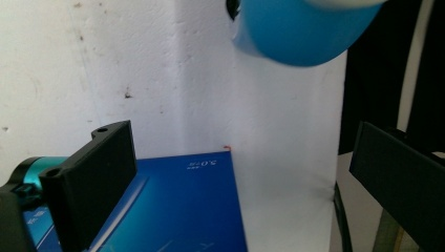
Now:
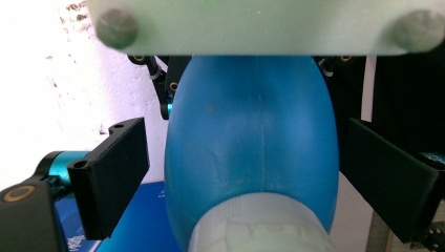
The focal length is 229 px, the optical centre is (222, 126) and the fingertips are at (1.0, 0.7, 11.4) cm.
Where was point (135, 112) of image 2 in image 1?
[167, 74]
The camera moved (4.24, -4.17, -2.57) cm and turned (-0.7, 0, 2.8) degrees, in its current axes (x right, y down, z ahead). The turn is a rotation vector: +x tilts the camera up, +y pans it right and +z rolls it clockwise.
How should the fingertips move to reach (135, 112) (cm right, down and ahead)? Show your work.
Match in image 1: (167, 74)
Lens distortion: small
Without the rotation = (167, 74) rotated by (0.7, 0, -2.8) degrees = (164, 74)
Shift in y = 74 - 112 = -38 px
Pixels from centre = 74 - 126 = -52 px
Depth = (focal length * move down - pixels from centre * move ahead) / shift = (229 * (-4.17) - (-52) * (-2.57)) / (-38) = (-954.93 - 133.64) / (-38) = -1088.57 / (-38) = 28.6 cm
Right of the camera = (x - centre x) * depth / focal length = (135 - 222) * 28.6 / 229 = -10.9 cm
Down from the camera = (y - centre y) * depth / focal length = (112 - 126) * 28.6 / 229 = -1.7 cm
From the fingertips = (right, down, depth) - fingertips = (-10.9, -1.7, 28.6) - (1.0, 0.7, 11.4) = (-11.9, -2.4, 17.2) cm
Would the fingertips close on that exact spot? no
